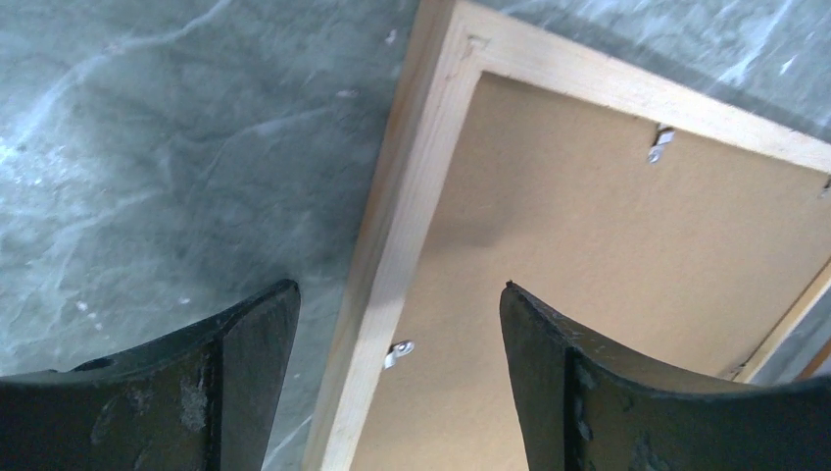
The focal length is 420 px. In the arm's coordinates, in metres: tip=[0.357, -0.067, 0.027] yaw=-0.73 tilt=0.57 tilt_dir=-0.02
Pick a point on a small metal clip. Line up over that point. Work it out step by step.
Small metal clip: pixel (402, 347)
Where the gripper would land: (392, 281)
Offset right in the image ≈ 0.007 m
Offset up in the image ≈ -0.041 m
Image right, in the arm's axes = (cos(yaw), sin(yaw)) = (cos(-0.73), sin(-0.73)) = (0.745, -0.667)
Image up, in the arm's axes = (-sin(yaw), cos(yaw)) = (0.667, 0.745)
Move = offset right × image right + offset up × image up = 0.007 × (0.745, -0.667) + (-0.041) × (0.667, 0.745) = (-0.022, -0.035) m
Target = tip + move = (0.357, -0.067) + (-0.022, -0.035) = (0.335, -0.102) m
Distance to move = √((-0.022)² + (-0.035)²) = 0.041 m
Lined up before moving (within 0.02 m)? 0.041 ≥ 0.02, so no
